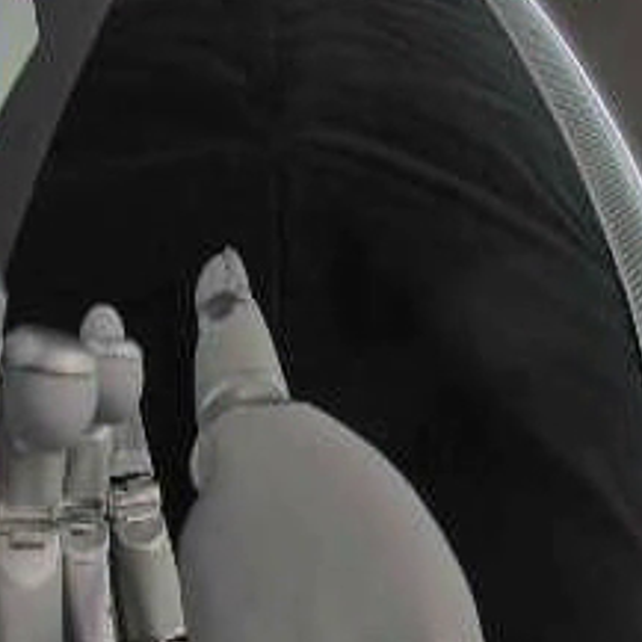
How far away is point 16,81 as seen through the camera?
0.823 feet

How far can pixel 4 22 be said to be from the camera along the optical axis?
20.5 cm

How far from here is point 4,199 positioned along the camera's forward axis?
26.2 cm

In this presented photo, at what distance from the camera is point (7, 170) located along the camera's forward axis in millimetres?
261

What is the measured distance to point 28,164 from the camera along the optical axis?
302 millimetres

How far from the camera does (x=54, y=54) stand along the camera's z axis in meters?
0.325
